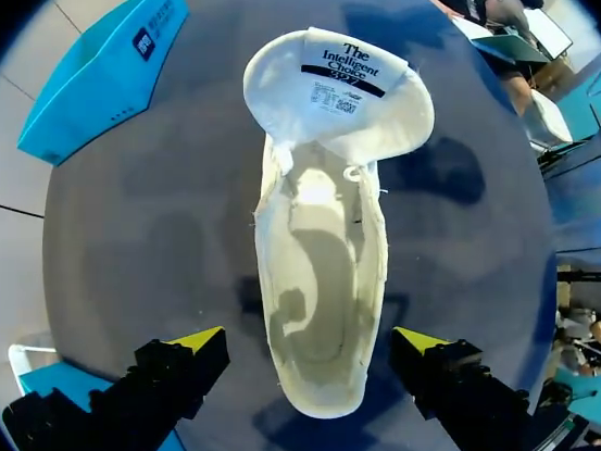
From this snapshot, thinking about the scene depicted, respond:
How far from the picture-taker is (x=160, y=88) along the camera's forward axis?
0.272 m

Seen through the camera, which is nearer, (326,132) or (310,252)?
(326,132)

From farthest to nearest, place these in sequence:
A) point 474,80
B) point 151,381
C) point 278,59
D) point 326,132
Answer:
1. point 474,80
2. point 326,132
3. point 278,59
4. point 151,381

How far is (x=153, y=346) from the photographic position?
66mm

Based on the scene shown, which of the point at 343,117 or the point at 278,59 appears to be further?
the point at 343,117

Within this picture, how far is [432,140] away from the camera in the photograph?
0.237m

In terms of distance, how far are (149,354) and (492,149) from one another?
1.347ft

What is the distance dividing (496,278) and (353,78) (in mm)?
284

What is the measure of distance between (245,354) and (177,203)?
18.0 centimetres

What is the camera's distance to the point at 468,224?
21.8 centimetres

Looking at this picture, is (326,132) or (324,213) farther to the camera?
(324,213)

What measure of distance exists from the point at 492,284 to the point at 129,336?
18.33 inches

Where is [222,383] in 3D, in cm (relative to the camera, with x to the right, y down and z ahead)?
(-8.9, 17.0, 19.8)

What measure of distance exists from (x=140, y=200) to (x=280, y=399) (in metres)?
0.286

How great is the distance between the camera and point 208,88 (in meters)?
0.263

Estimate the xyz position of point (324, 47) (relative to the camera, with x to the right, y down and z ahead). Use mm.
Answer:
(8, -66, 66)

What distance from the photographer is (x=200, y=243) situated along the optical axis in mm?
225

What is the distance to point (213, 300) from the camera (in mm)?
215

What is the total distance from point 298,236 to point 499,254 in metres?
0.255

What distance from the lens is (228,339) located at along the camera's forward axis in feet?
0.680

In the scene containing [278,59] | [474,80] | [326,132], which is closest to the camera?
[278,59]

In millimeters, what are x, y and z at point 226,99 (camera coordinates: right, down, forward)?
(-97, -166, 257)

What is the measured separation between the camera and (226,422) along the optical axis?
18.8 centimetres
